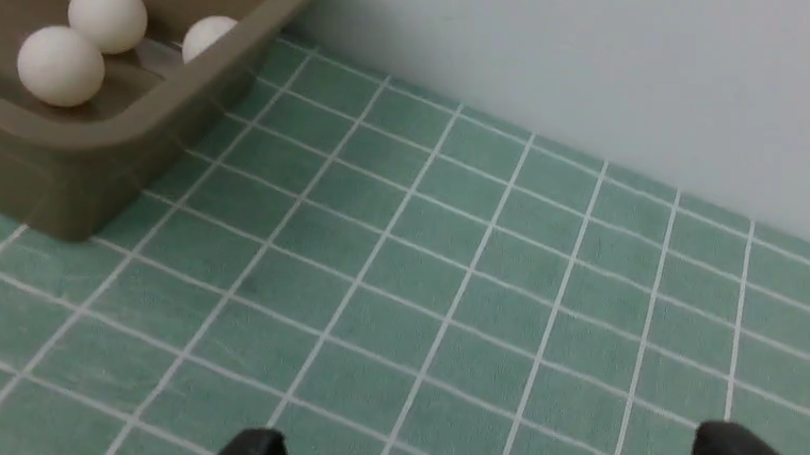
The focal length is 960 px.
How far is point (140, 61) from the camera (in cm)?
54.7
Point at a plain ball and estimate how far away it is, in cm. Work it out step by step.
Position in the image: (59, 57)
Opposite edges: (33, 94), (88, 39)
Apparent size = √((88 - 33)² + (94 - 39)²) = 78 px
True size ≈ 3.8 cm
Depth = focal length × true size / apparent size = 960 × 3.8 / 78 = 46.8 cm
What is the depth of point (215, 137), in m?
0.517
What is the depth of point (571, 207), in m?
0.555
